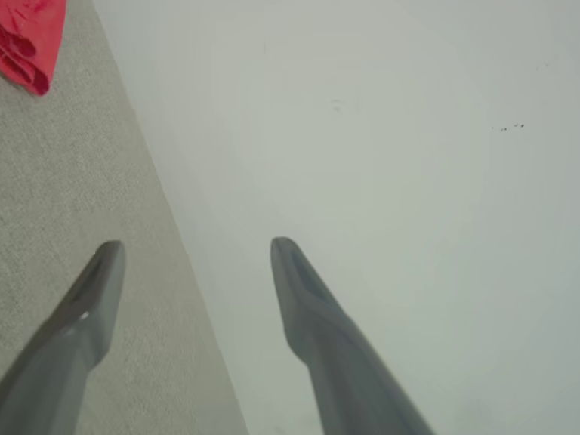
| range to point (361, 84) | 0.596 m. |
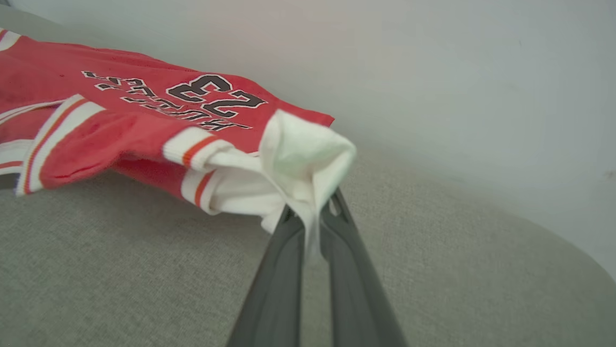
| range to point (442, 245) | 0.242 m. |
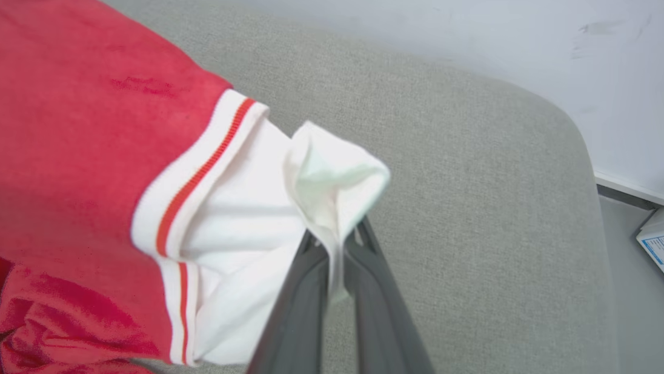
| range to point (549, 77) | 0.510 m. |
